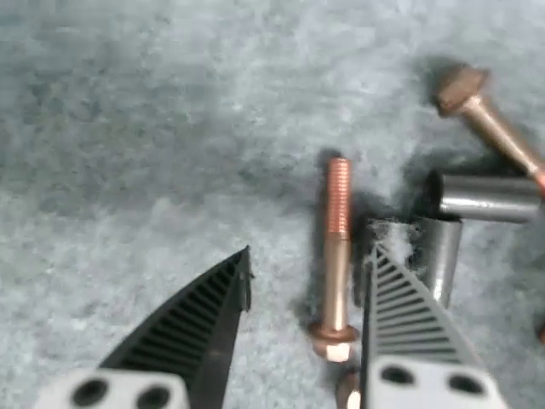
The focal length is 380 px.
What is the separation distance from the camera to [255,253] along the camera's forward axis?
0.486 feet

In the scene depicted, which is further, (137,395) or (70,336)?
(70,336)

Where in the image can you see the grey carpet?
(129, 129)

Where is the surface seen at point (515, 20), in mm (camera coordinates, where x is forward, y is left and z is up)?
(136, -87, 66)

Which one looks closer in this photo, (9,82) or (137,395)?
(137,395)

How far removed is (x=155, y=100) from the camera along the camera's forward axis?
0.141 m

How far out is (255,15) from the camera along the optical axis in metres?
0.137

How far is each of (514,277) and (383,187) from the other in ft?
0.205

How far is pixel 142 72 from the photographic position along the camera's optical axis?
0.140m

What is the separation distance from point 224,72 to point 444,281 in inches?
4.27

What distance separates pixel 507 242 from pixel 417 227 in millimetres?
42

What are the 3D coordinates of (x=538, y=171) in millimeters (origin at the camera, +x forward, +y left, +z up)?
(135, -93, 12)

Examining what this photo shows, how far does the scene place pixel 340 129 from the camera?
142 millimetres

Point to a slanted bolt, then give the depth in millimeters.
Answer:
[490,123], 132 millimeters

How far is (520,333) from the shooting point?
152 mm

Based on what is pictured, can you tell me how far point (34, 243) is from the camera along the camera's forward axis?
14.9cm

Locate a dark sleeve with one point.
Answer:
[438, 255]

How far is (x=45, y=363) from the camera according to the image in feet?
0.509

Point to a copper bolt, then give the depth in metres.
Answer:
(338, 247), 0.140 metres

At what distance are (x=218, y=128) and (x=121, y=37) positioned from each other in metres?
0.047

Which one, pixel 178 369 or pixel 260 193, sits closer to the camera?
pixel 178 369
